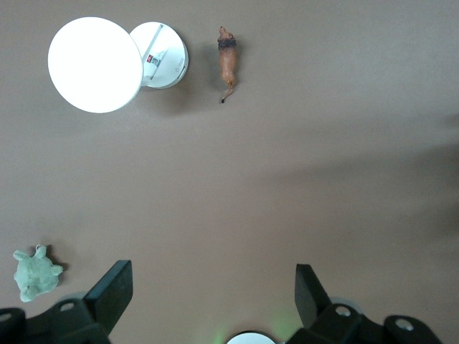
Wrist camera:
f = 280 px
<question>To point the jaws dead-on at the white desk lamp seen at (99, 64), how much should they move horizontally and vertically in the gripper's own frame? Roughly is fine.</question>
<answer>16 cm left, then 19 cm up.</answer>
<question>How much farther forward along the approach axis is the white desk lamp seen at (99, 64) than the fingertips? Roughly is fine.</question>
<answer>Roughly 21 cm.</answer>
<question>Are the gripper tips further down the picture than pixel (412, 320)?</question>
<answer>No.</answer>
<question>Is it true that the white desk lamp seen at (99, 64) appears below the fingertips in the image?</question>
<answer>No.</answer>
